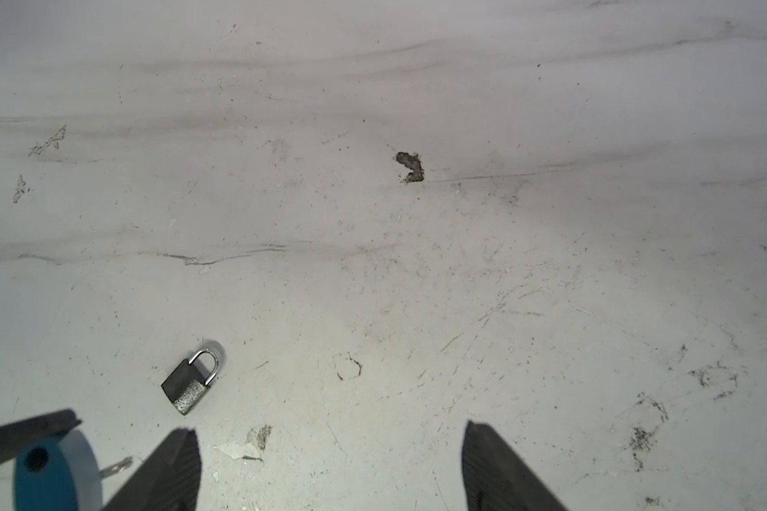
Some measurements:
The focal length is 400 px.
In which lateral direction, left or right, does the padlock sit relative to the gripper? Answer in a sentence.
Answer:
For the padlock, it's left.
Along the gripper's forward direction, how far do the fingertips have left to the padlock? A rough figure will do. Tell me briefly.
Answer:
Estimated 178 millimetres.
